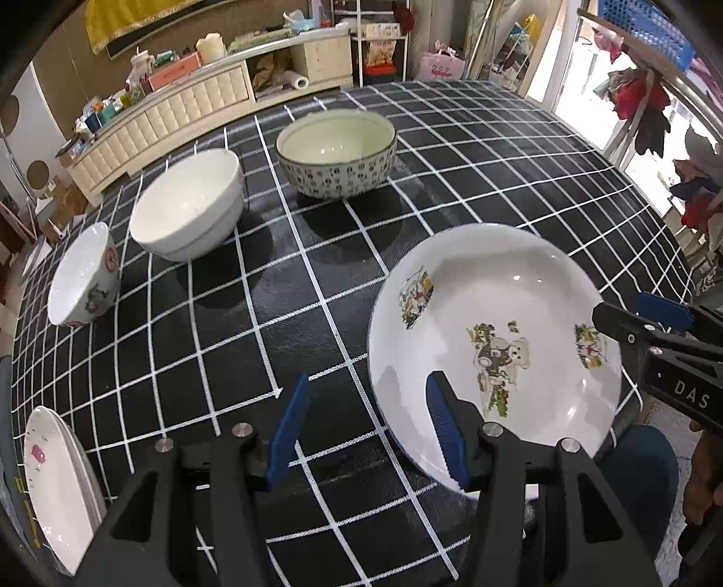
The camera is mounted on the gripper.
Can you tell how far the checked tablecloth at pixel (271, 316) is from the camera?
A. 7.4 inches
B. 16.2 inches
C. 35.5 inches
A
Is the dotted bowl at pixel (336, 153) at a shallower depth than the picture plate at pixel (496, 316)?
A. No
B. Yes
A
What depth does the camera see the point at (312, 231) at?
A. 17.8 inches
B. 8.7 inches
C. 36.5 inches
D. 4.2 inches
B
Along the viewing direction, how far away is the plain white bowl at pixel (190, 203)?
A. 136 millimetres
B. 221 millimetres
B
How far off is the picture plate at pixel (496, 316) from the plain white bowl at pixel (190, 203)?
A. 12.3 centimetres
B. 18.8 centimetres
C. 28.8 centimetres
C
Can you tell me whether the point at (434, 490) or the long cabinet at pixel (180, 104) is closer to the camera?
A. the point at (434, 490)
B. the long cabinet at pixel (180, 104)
A
